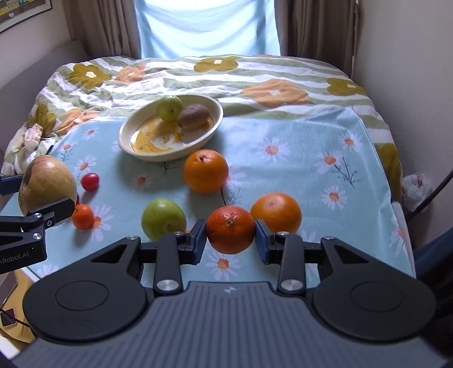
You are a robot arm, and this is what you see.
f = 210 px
Input: Which is nearer to bumping into the top border of the picture: the small green fruit at [162, 217] or the brown kiwi?
[A] the small green fruit [B] the brown kiwi
Output: B
Input: To set a block down between the large orange at [279, 210] and the brown kiwi in the image, which side of the large orange at [279, 210] should it go on, left or right?
[A] left [B] right
Output: A
Input: If this photo were rotated a quarter turn anticlockwise, which part would the bowl at [158, 141] end up in, top or bottom?
[A] top [B] bottom
Output: B
Input: If my eyes are on the brown kiwi and I'm where the camera is, should I glance left or right to spot the large orange at [279, 210]?
[A] right [B] left
Output: A
Input: Does the small green fruit at [162, 217] fall short of being as far from the camera as the brown kiwi?
[A] yes [B] no
Output: A
